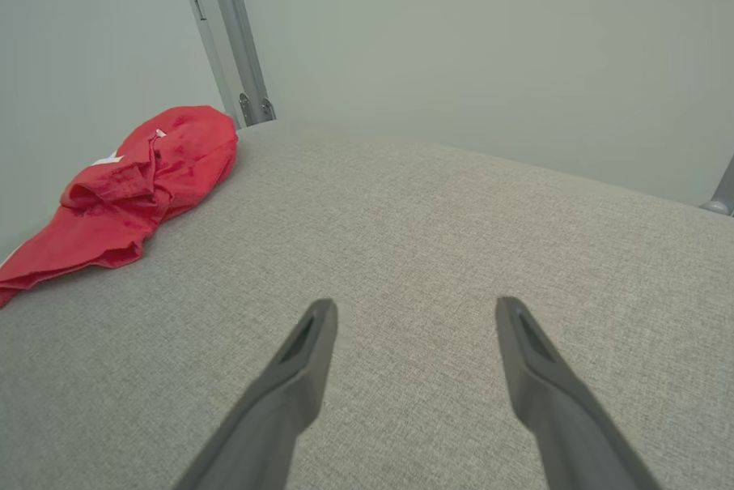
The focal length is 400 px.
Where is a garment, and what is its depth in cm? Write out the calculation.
Location: (119, 197)
Opposite edges: (69, 183), (138, 258)
Size in pixels = √((138 − 69)² + (258 − 183)²) = 102 px
Actual size ≈ 7.9 cm
Distance = focal length × actual size / size in pixels = 400 × 7.9 / 102 = 31.0 cm
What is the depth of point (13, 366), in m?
0.251
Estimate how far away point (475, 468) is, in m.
0.178
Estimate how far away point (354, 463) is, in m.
0.185
